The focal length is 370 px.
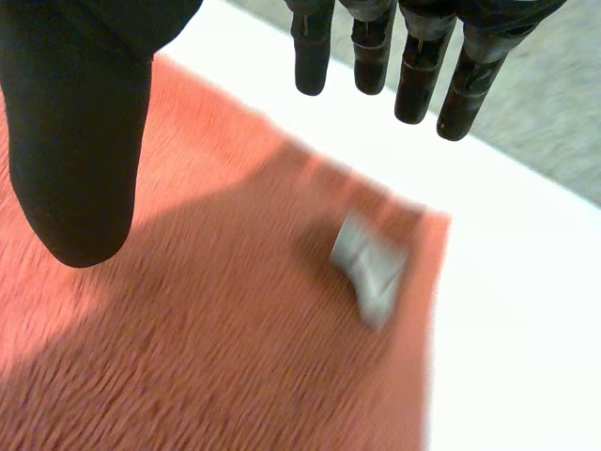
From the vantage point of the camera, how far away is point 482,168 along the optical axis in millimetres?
421

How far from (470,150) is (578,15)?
181mm

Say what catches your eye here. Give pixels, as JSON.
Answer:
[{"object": "small pale tag", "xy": [371, 263]}, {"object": "cloth", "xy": [187, 357]}]

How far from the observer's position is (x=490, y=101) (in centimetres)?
48.0

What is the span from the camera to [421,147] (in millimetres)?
406

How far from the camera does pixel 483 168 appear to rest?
42.2 cm

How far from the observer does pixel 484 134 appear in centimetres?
50.1

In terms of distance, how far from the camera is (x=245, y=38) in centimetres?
44.6

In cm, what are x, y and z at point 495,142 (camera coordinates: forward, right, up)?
(50.0, 26.9, 10.9)

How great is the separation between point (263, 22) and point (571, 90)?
0.421 meters

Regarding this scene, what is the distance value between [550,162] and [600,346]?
0.870ft

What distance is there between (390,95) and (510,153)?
0.184m

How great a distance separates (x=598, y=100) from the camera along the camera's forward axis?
0.436 metres

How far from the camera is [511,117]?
18.86 inches

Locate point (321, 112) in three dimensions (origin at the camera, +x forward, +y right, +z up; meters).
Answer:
(0.378, 0.025, 0.112)
